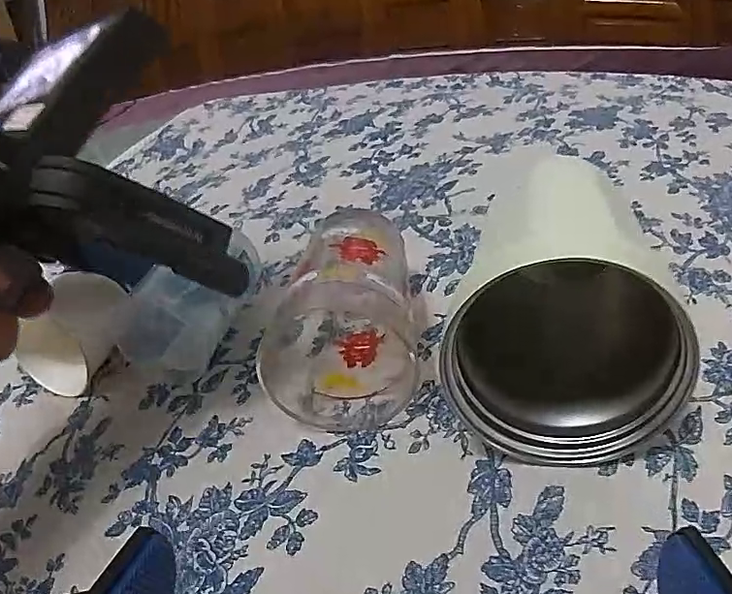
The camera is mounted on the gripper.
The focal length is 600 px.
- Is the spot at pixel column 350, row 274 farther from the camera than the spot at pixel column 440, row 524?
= Yes
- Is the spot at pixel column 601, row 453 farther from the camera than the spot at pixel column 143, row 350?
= No
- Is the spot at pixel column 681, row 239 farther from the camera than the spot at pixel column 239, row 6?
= No
